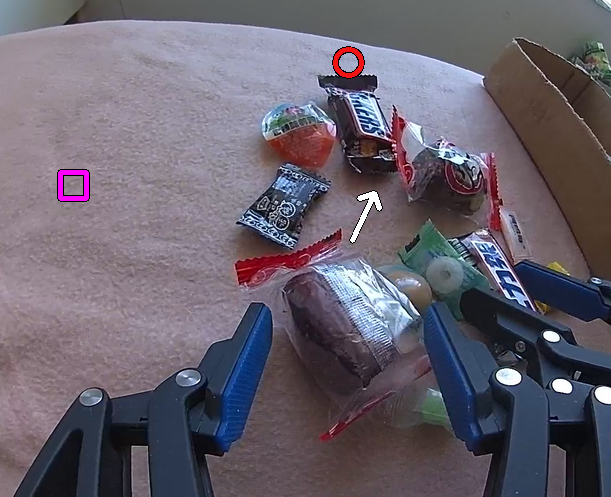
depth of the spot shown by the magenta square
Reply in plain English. It's about 15 cm away.
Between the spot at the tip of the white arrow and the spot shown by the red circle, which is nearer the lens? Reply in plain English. The nearer one is the spot at the tip of the white arrow.
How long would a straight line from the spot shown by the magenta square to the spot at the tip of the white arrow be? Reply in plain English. 17 cm or so.
